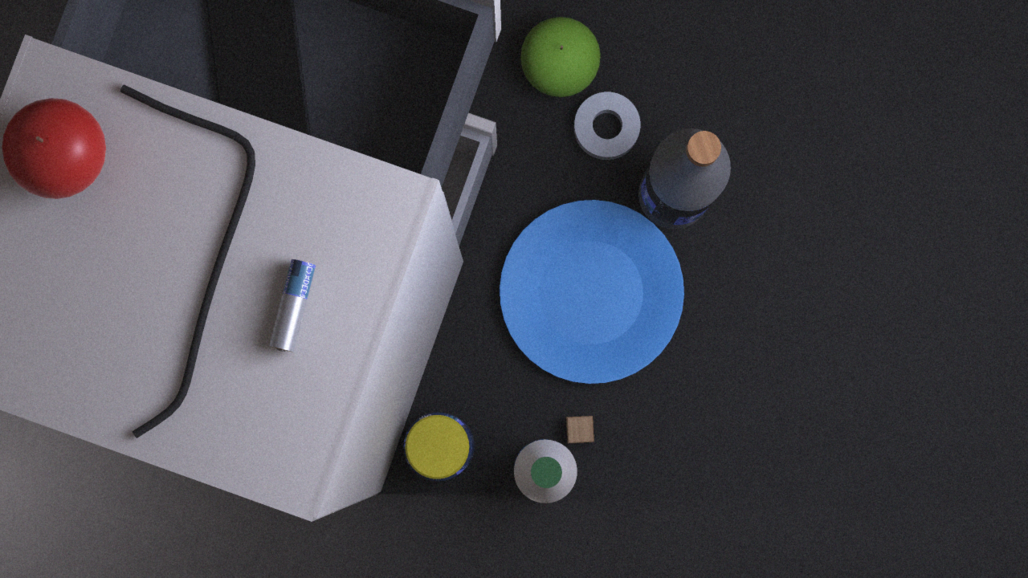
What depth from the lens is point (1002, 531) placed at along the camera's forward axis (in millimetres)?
1814

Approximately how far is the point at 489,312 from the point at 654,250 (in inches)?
7.38

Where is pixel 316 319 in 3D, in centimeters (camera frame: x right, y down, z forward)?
(-14.4, 2.2, 124.5)

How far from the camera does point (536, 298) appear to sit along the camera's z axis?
1.830 meters

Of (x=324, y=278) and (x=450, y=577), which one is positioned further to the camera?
(x=450, y=577)

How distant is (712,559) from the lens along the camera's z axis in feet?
5.945

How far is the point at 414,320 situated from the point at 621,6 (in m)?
0.553

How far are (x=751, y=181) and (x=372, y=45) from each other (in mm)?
581

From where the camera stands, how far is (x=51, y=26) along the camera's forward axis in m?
1.862

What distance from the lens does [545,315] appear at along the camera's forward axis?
1.830 m

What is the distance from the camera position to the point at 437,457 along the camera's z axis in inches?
67.02

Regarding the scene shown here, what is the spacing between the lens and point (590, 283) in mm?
1833

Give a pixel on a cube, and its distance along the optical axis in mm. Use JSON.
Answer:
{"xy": [580, 429], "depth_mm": 1797}

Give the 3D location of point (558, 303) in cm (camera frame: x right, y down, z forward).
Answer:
(4.8, 1.6, 183.1)

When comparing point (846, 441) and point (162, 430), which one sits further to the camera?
point (846, 441)

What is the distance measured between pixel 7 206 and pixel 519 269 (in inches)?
26.95

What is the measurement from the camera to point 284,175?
1.254 m
